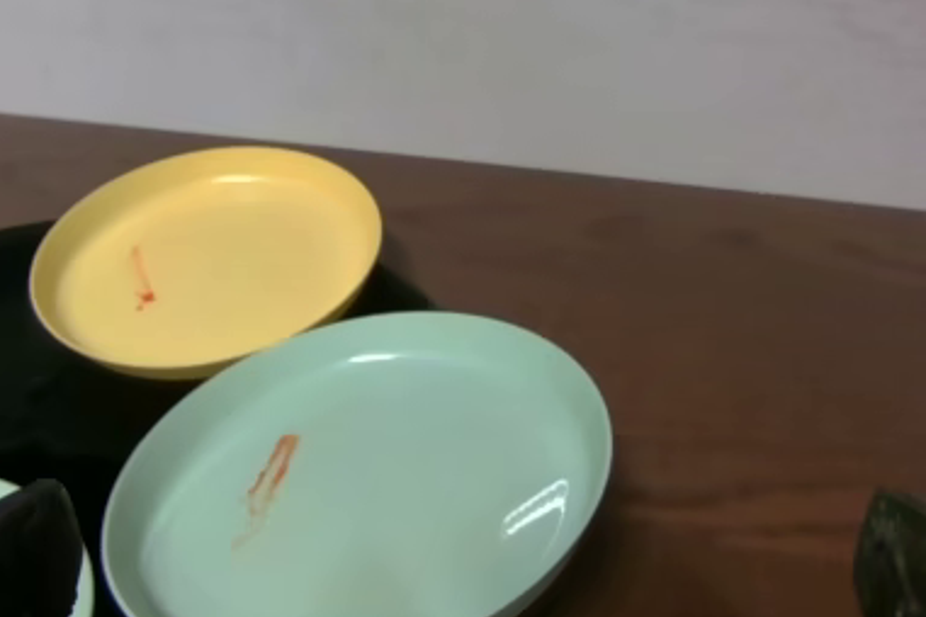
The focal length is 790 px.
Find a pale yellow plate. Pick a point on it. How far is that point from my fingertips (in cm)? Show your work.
Where the fingertips would meet: at (455, 556), depth ≈ 9.5 cm
Pale yellow plate: at (207, 256), depth ≈ 45.1 cm
Forward = object depth − fingertip depth = 45.1 − 9.5 = 35.6 cm
Right of the fingertips ≈ -14.2 cm
Down from the fingertips ≈ -4.1 cm
Total distance = √(forward² + right² + down²) = √(35.6² + (-14.2)² + (-4.1)²) = 38.5 cm
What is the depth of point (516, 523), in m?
0.286
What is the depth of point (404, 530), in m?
0.291
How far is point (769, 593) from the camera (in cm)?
29.2
